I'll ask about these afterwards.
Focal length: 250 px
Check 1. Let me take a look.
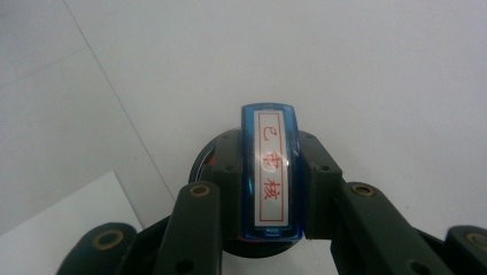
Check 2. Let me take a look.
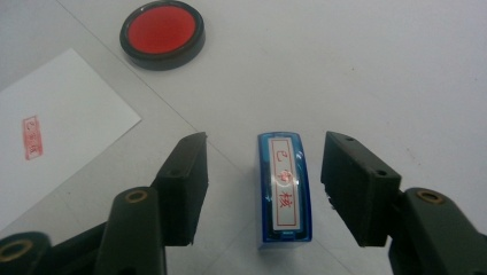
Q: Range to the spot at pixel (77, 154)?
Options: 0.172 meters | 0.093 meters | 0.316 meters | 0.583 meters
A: 0.172 meters
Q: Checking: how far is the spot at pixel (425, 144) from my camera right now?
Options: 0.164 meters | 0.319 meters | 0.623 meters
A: 0.164 meters
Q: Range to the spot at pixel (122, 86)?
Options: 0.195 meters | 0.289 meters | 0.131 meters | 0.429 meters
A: 0.195 meters
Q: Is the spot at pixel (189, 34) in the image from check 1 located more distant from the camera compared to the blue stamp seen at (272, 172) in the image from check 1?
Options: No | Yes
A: Yes
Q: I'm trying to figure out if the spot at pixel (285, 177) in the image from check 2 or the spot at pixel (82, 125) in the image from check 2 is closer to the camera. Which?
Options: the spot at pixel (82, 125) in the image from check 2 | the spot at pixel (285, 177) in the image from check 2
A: the spot at pixel (285, 177) in the image from check 2
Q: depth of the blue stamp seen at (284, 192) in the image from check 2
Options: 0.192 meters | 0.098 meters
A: 0.098 meters
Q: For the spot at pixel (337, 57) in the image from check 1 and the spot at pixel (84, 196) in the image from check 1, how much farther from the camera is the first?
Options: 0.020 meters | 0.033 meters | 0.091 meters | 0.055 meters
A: 0.033 meters
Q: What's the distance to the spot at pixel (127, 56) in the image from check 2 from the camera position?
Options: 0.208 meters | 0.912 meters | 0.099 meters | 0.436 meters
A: 0.208 meters
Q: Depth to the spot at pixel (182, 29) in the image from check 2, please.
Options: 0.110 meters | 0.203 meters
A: 0.203 meters
